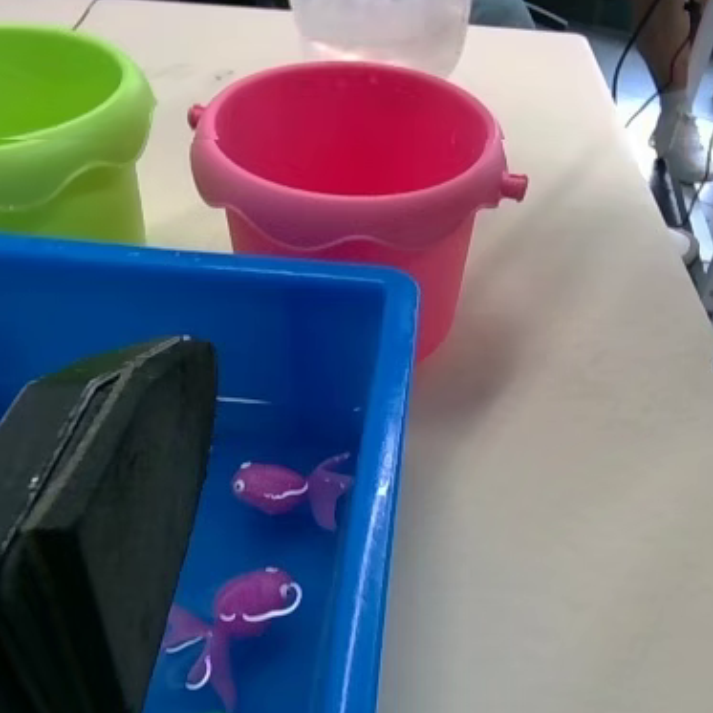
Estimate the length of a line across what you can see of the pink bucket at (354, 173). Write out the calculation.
Physical size ≈ 10.9 cm
Endpoints: (220, 95), (469, 241)
Apparent size = √((469 − 220)² + (241 − 95)²) = 289 px
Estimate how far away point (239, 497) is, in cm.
24.0
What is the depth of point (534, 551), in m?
0.257
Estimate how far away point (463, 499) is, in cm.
27.1
